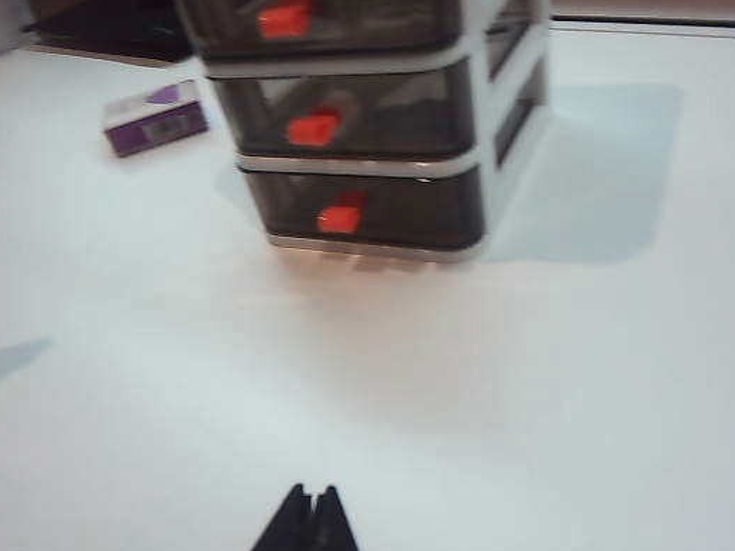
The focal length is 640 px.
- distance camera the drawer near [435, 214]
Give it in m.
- That's 0.302 meters.
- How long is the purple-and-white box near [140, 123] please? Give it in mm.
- About 73 millimeters, I think.
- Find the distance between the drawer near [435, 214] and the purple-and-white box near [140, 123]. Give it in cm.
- approx 28.9 centimeters
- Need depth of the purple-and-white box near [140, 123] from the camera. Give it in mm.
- 486 millimeters from the camera.
